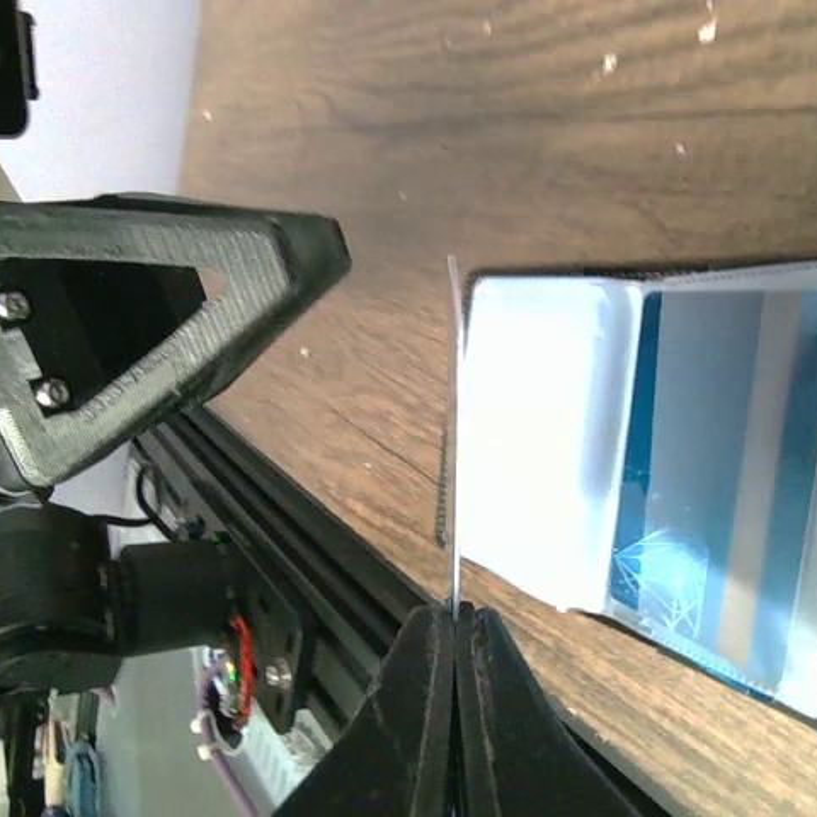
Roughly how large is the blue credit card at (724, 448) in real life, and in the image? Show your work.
Actual size ≈ 9.0 cm
Opposite edges: (698, 661), (744, 291)
Size in pixels = √((744 - 698)² + (661 - 291)²) = 373 px
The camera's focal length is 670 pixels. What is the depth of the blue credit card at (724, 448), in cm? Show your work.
Distance from the camera = focal length × actual size / size in pixels = 670 × 9.0 / 373 = 16.2 cm
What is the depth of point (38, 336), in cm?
14.8
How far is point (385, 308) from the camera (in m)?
0.295
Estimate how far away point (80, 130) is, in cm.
55.0
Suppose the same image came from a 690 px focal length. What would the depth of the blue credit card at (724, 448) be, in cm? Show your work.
Distance from the camera = focal length × actual size / size in pixels = 690 × 9.0 / 373 = 16.6 cm
